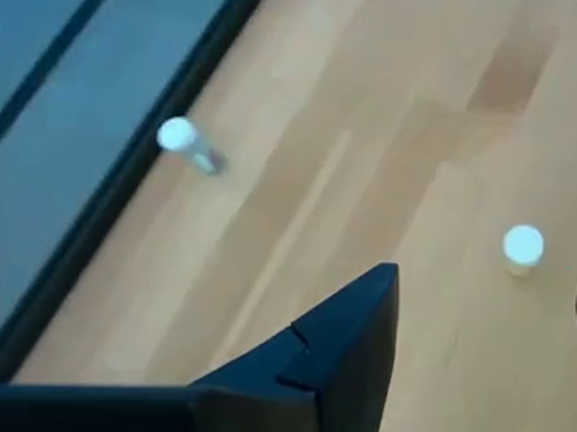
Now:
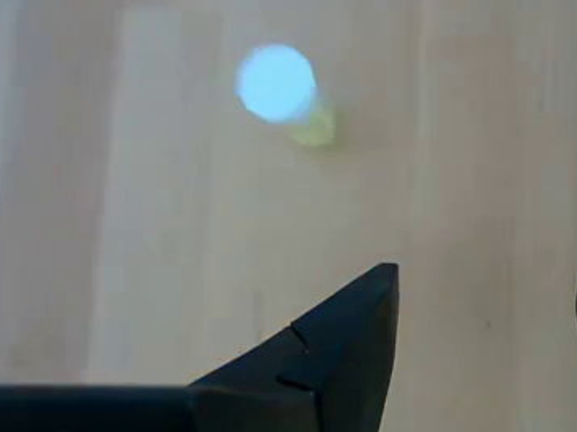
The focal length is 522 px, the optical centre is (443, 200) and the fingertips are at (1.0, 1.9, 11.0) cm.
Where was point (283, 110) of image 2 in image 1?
[523, 259]
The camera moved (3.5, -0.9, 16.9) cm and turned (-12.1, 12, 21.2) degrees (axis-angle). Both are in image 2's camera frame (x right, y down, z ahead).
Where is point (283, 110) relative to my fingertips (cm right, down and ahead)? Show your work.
Match in image 1: (523, 259)
Lens distortion: small
With the camera's turn undone = (523, 259) rotated by (12.1, -12, -21.2) degrees = (411, 138)
Disparity in x = 411 - 283 = 128 px
Pixels from centre = 411 - 443 = -32 px
Depth = (focal length * move right - pixels from centre * move ahead) / disparity = (522 * 3.5 - (-32) * 16.9) / 128 = (1827 - (-540.8)) / 128 = 2367.8 / 128 = 18.5 cm
Right of the camera = (x - centre x) * depth / focal length = (283 - 443) * 18.5 / 522 = -5.7 cm
Down from the camera = (y - centre y) * depth / focal length = (110 - 200) * 18.5 / 522 = -3.2 cm
From the fingertips = (right, down, depth) - fingertips = (-5.7, -3.2, 18.5) - (1.0, 1.9, 11.0) = (-6.7, -5.1, 7.5) cm
Is that point where the fingertips would close? no
